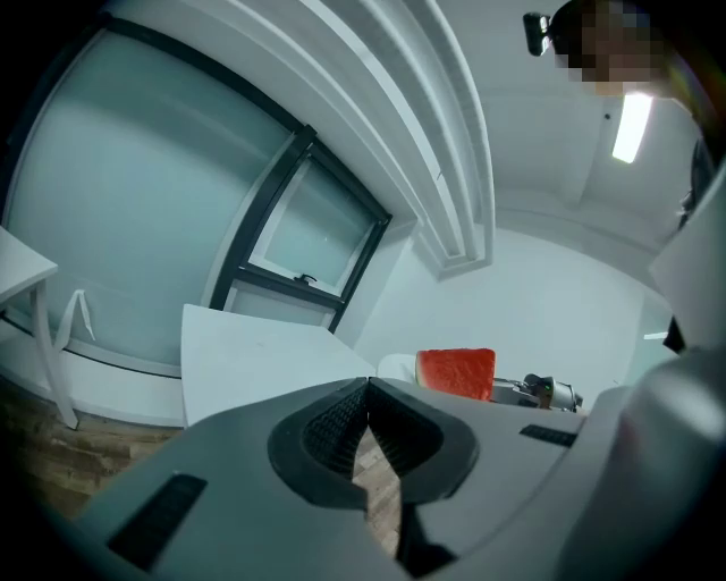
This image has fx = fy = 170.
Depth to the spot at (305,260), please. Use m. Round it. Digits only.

1.13

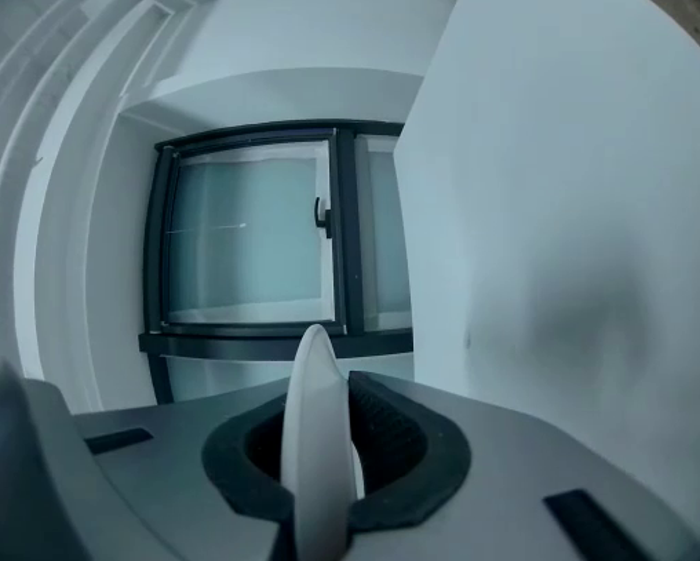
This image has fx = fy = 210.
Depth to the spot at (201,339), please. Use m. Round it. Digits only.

0.66

